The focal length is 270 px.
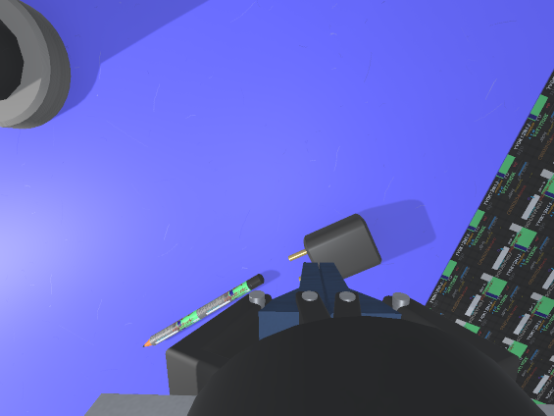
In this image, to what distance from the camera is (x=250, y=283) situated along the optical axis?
222 mm

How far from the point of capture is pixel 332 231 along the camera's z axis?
0.19 metres

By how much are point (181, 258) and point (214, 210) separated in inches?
1.98

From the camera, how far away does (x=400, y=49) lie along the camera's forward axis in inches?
7.36

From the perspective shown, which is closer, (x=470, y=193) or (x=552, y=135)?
(x=470, y=193)

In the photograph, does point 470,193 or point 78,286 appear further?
point 78,286

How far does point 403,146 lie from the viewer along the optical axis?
0.654 ft

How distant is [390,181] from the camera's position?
205 millimetres

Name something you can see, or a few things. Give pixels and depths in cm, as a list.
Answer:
- plug (342, 246): 19.2 cm
- pen (206, 310): 22.9 cm

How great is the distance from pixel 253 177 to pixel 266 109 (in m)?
0.05

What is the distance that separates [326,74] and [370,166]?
7.4cm

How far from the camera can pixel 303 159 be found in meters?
0.21

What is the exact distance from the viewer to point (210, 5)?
191 mm

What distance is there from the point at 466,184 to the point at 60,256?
1.091 ft

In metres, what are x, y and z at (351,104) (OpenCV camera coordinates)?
(0.054, -0.075, 0.197)

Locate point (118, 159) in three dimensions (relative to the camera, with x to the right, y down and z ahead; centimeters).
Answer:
(-12.3, -3.8, 21.8)

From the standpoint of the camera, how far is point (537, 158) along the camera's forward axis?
98.6 cm

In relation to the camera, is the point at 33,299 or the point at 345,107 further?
the point at 33,299
